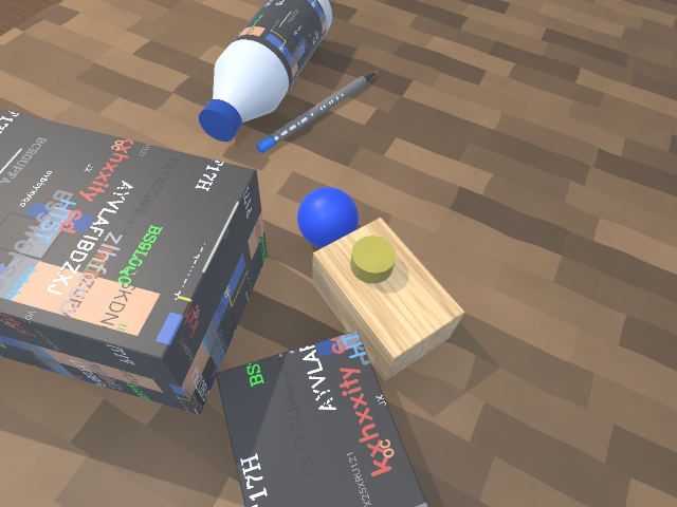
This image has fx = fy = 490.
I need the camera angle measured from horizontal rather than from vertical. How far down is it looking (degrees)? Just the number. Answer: 57
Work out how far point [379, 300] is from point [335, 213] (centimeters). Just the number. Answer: 6.7
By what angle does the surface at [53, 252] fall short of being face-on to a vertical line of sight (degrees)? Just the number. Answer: 0
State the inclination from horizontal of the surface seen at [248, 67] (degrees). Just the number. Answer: 30
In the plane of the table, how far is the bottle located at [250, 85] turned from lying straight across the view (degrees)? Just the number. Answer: 70
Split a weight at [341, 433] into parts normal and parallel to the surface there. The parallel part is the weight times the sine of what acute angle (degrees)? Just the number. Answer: 0
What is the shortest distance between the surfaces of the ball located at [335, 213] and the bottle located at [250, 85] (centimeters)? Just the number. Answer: 8.2
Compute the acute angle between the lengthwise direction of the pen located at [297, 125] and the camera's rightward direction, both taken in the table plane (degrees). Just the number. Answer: 47
